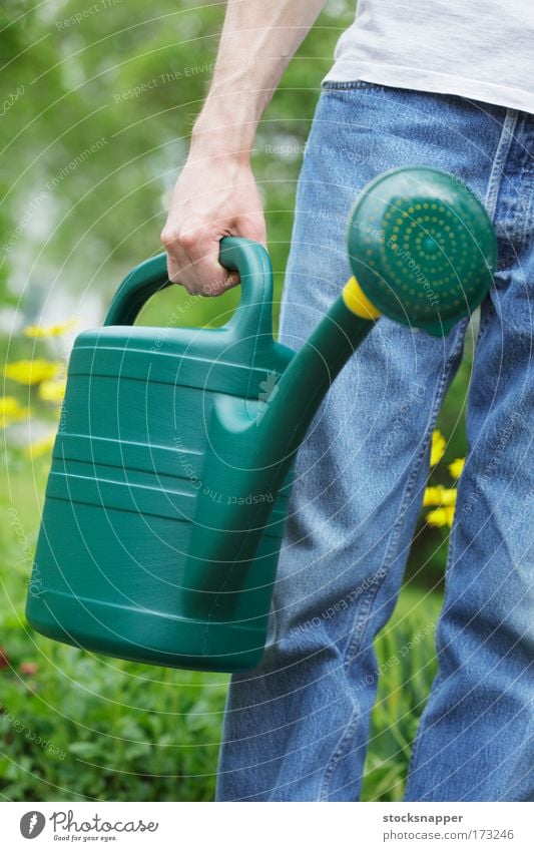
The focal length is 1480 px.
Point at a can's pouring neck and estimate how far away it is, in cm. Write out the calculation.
Location: (261, 455)
Opposite edges: (192, 587), (340, 296)
Size in pixels = √((340 − 192)² + (587 − 296)²) = 326 px
Real size ≈ 26.3 cm
Depth = focal length × real size ÷ size in pixels = 1480 × 26.3 ÷ 326 = 119.4 cm
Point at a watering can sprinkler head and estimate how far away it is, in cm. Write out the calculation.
Location: (420, 248)
Opposite edges: (394, 171), (448, 330)
Size in pixels = √((448 − 394)² + (330 − 171)²) = 168 px
Real size ≈ 11.8 cm
Depth = focal length × real size ÷ size in pixels = 1480 × 11.8 ÷ 168 = 104.0 cm
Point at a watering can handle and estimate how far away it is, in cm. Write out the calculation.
Location: (230, 259)
Opposite edges: (116, 293), (271, 283)
Size in pixels = √((271 − 116)² + (293 − 283)²) = 155 px
Real size ≈ 12.8 cm
Depth = focal length × real size ÷ size in pixels = 1480 × 12.8 ÷ 155 = 122.2 cm
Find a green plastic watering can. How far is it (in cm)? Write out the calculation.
Location: (223, 433)
Opposite edges: (55, 637), (440, 172)
Size in pixels = √((440 − 55)² + (637 − 172)²) = 604 px
Real size ≈ 49.5 cm
Depth = focal length × real size ÷ size in pixels = 1480 × 49.5 ÷ 604 = 121.3 cm
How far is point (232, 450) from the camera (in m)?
1.198
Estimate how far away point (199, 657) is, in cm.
122.9
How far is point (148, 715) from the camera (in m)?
1.662
